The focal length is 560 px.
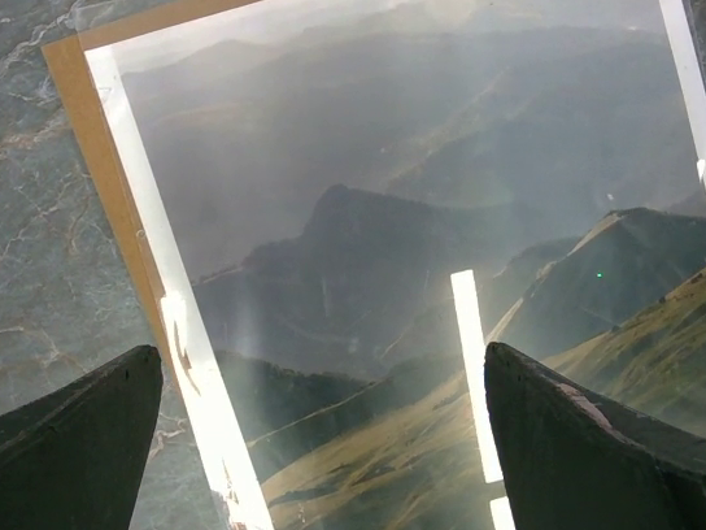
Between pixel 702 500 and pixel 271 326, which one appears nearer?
pixel 702 500

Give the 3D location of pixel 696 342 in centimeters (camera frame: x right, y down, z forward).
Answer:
(18.7, 4.2, 31.2)

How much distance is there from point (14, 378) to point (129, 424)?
18.7cm

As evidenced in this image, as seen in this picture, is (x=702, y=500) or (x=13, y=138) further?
(x=13, y=138)

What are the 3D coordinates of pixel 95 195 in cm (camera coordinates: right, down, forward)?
(-12.6, -3.4, 26.8)

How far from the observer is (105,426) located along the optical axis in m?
0.11

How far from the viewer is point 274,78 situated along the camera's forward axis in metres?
0.28

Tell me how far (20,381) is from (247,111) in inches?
6.84

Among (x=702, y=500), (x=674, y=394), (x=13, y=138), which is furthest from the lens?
(x=674, y=394)

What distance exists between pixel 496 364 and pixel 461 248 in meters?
0.16

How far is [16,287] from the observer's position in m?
0.26

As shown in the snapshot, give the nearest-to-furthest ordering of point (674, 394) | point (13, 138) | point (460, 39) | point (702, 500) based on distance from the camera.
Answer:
point (702, 500) → point (13, 138) → point (460, 39) → point (674, 394)

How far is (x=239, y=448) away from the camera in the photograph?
0.28 metres

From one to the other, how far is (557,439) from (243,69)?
0.770 ft

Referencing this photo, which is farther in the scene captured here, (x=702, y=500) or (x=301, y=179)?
(x=301, y=179)

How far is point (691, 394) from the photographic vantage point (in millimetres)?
312

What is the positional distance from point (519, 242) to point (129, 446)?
22.9 cm

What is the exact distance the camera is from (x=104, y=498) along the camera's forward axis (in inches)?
4.16

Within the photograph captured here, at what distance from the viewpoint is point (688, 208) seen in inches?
12.21

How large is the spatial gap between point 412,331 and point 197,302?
109mm

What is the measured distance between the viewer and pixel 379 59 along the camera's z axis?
285mm

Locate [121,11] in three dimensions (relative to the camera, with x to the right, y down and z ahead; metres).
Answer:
(-0.112, -0.122, 0.268)

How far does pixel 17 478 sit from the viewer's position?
0.251ft
